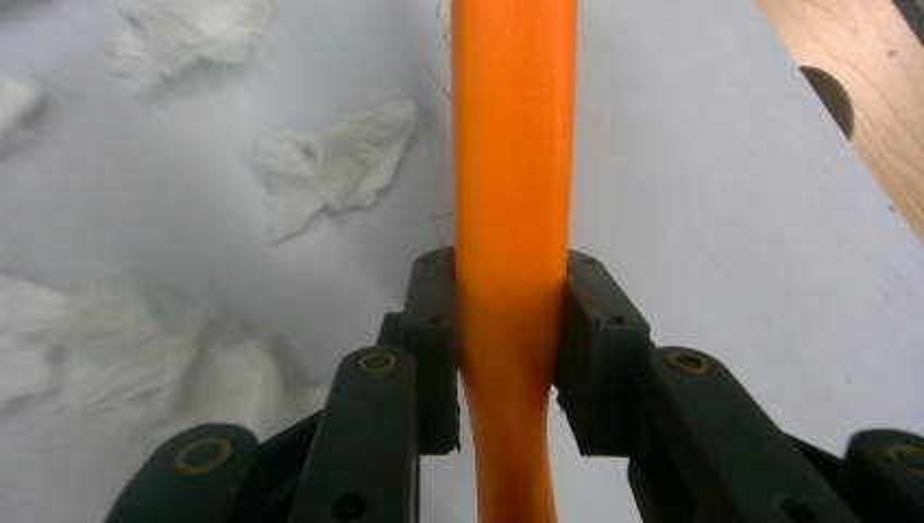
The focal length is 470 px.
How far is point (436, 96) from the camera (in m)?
0.181
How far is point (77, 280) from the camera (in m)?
0.153
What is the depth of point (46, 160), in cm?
15.5
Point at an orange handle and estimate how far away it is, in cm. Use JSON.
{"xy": [511, 33], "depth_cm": 7.8}
